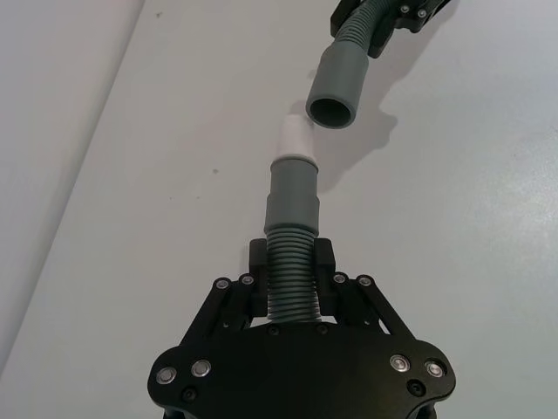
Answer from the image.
1. Not the pixel distance, the real one: how far is the surface at (519, 204) from the surface at (460, 176)?
About 4.4 cm apart.
2. Not the pixel distance, the real one: how far is the surface at (485, 389) from the surface at (80, 254)?
About 29.7 cm apart.
3. Not the pixel distance, the real one: how far is the surface at (503, 91) from the surface at (179, 208)?
About 28.8 cm apart.
4. How far from the camera would you say the surface at (519, 204) is?
It's about 24.7 cm away.
5. Which lies at the greater depth: the surface at (485, 389) or the surface at (196, 249)?
That would be the surface at (196, 249).
6. Would you say the surface at (80, 254) sits under 15 cm away from the camera? Write 1 for yes and 0 for no.
0
